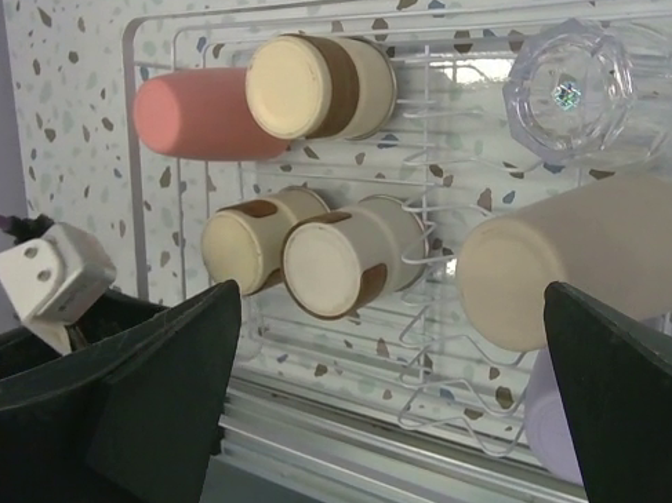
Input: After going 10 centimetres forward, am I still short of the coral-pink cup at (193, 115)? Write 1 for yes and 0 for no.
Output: 1
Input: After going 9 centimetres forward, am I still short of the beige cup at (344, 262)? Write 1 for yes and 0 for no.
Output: 1
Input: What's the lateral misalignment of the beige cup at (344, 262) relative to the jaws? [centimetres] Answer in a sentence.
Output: To be in line with the beige cup at (344, 262), the fingertips should slide 3.2 centimetres to the left.
